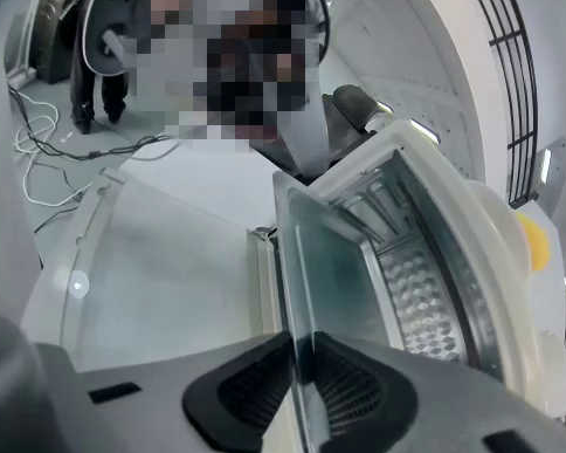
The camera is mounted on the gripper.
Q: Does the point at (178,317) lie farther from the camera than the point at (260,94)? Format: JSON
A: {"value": true}
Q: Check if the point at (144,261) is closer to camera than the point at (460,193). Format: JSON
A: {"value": false}
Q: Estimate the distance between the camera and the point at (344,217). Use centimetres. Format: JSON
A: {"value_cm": 22.3}
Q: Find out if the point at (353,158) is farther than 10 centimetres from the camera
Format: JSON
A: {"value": true}
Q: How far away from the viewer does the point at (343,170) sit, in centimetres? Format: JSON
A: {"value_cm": 19.4}
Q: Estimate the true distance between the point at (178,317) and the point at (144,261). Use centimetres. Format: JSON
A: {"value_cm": 6.8}
